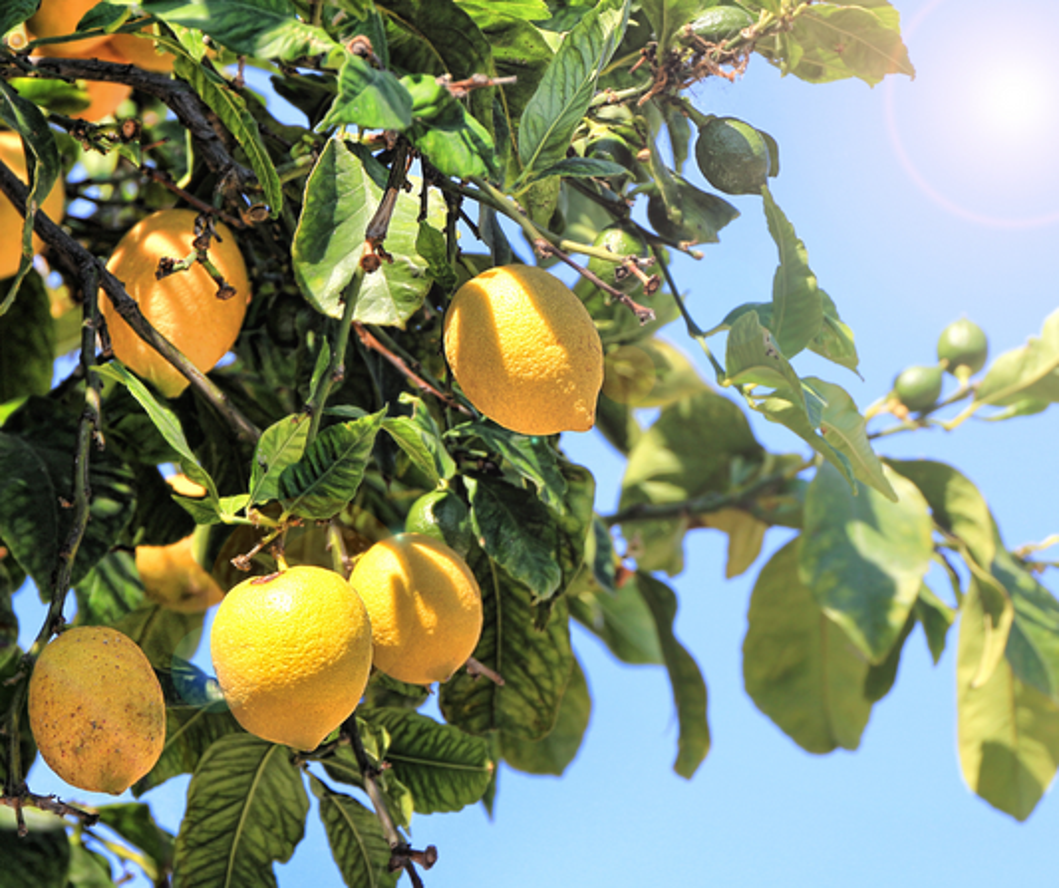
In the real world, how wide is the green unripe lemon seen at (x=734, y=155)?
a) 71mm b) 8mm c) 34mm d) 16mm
c) 34mm
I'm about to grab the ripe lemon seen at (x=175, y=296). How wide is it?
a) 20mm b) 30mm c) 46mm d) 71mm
d) 71mm
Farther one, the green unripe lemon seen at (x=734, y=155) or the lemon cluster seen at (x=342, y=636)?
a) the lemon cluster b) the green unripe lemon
b) the green unripe lemon
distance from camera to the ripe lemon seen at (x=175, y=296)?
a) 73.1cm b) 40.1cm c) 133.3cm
a) 73.1cm
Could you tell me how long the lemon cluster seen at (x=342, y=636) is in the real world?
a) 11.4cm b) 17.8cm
a) 11.4cm
